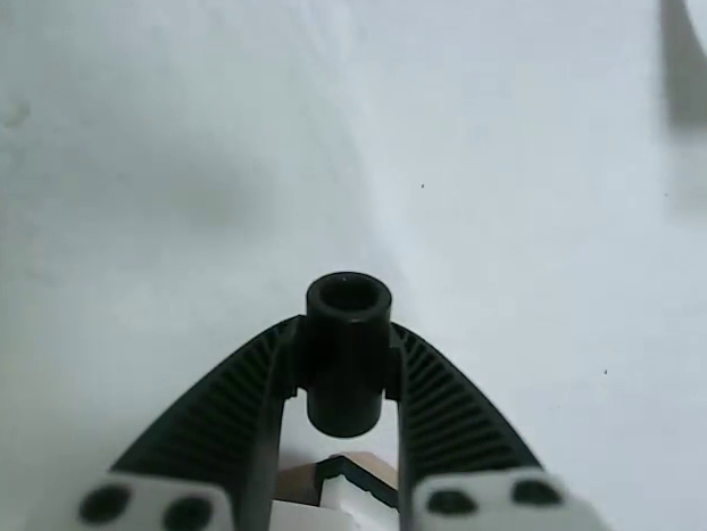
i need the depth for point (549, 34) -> That's 16.3 centimeters.
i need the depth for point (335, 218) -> That's 19.1 centimeters.
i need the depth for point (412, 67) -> That's 17.0 centimeters.
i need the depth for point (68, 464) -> That's 24.4 centimeters.
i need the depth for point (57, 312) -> That's 21.4 centimeters.
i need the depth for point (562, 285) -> That's 19.6 centimeters.
